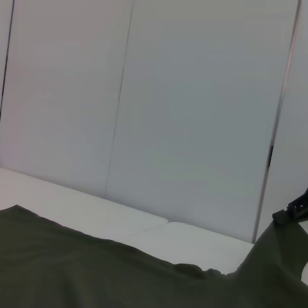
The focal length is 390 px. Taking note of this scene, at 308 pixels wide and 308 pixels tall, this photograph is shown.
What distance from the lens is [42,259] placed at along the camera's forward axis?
551 millimetres

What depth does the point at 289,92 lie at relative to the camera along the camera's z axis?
0.786 m

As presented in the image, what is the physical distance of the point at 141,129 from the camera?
95.3cm

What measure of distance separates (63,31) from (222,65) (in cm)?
46.3

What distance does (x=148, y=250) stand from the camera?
668 millimetres

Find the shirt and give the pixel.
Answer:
[281,246]

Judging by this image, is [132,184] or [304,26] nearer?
[304,26]

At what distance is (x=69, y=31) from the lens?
41.30 inches

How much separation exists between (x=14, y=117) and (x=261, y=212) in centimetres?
74.3

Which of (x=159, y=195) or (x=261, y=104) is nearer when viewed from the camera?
(x=261, y=104)

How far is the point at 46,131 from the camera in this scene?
43.04 inches

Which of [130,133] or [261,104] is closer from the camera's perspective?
[261,104]

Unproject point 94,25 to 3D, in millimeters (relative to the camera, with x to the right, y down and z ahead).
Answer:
(-152, -329, 1014)

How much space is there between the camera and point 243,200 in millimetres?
829

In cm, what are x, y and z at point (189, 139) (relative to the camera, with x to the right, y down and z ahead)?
(8.0, -3.3, 89.2)

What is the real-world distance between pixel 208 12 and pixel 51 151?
553 millimetres

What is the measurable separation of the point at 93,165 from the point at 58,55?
1.039 ft

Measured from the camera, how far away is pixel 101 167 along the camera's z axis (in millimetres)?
1011
